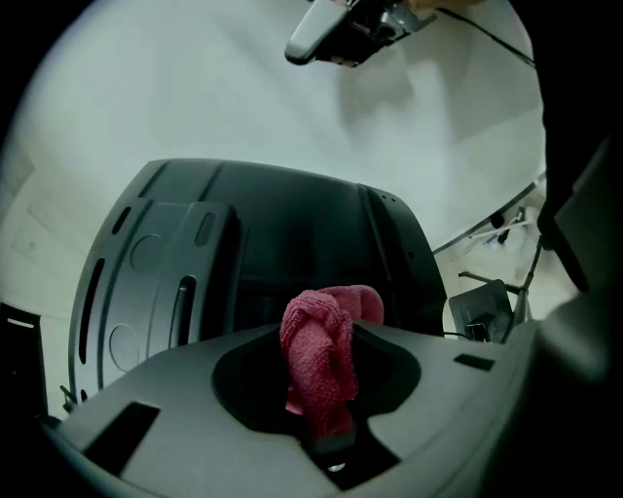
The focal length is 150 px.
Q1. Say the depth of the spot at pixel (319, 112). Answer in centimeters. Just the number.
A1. 31.0

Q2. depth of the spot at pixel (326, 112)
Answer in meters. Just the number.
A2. 0.310

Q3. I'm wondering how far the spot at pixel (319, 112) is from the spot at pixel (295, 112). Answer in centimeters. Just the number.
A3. 6.5

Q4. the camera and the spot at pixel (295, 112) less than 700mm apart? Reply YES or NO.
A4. YES

